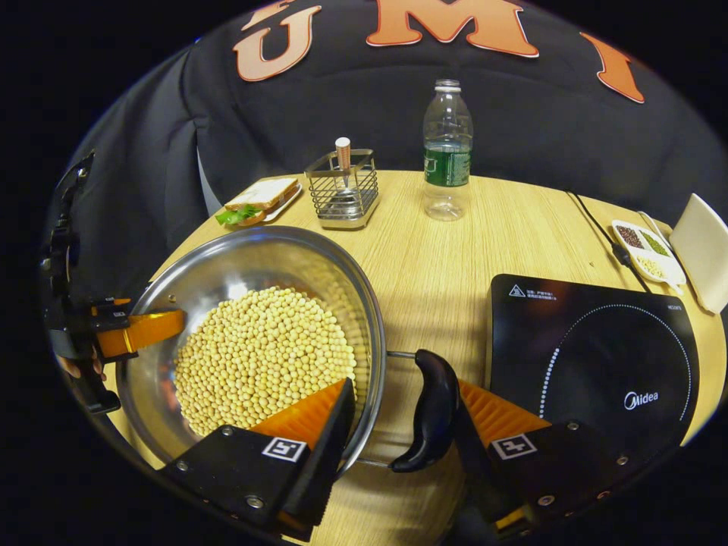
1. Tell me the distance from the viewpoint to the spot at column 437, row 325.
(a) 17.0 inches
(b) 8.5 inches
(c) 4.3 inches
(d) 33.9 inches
(b)
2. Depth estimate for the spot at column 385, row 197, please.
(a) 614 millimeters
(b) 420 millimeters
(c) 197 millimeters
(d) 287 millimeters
(b)
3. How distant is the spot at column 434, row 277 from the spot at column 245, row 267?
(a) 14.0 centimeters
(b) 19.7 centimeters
(b)
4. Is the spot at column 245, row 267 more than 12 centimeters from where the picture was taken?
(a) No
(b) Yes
(b)
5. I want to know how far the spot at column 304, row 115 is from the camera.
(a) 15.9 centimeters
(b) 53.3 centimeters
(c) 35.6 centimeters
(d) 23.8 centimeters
(b)
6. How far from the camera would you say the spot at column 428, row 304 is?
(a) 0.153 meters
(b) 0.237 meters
(b)
